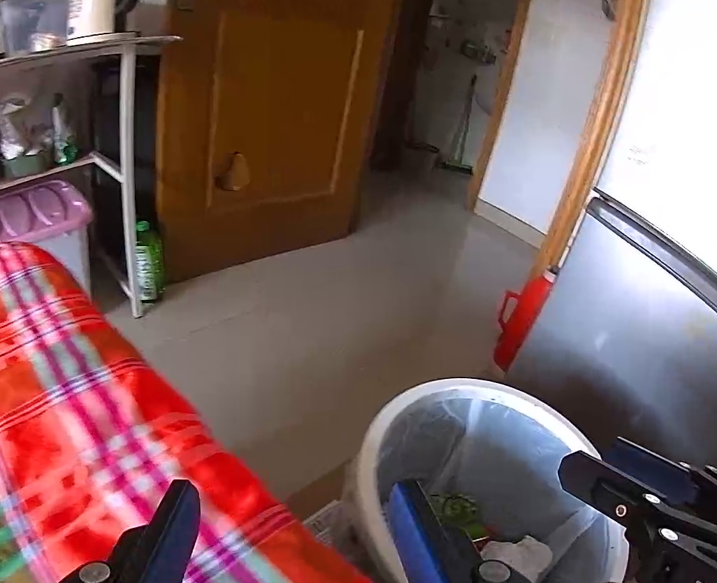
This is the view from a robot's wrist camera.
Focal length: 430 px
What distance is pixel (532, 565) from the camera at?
Approximately 1 ft.
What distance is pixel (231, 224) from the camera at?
Approximately 4 ft.
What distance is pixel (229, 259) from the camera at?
Approximately 4 ft.
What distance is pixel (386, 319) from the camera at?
Approximately 4 ft.
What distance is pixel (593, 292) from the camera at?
Approximately 2 ft.
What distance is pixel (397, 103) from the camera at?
Approximately 9 ft.
